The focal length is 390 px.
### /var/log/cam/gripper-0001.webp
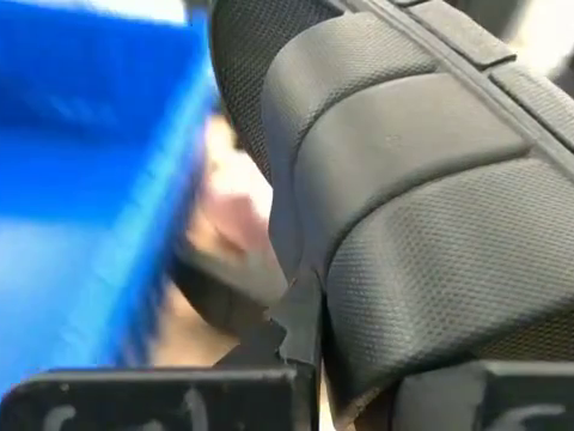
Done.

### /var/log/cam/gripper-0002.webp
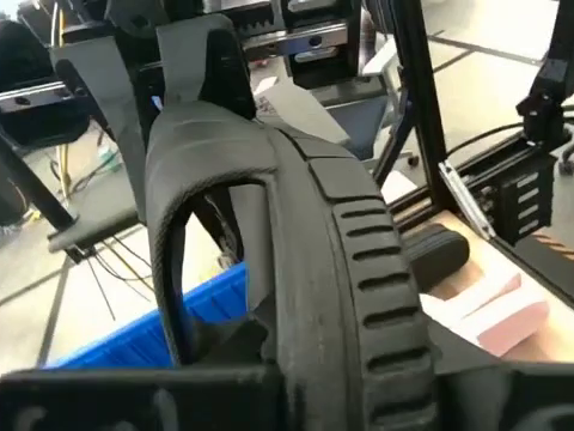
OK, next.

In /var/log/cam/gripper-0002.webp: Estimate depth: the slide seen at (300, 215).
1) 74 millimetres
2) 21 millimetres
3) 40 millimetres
1
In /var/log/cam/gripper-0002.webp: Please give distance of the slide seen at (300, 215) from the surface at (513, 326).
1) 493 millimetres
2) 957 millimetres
1
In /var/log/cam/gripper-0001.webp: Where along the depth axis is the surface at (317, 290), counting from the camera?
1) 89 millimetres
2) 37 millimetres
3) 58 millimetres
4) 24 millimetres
1
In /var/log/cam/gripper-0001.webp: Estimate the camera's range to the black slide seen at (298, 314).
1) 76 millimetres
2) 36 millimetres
1
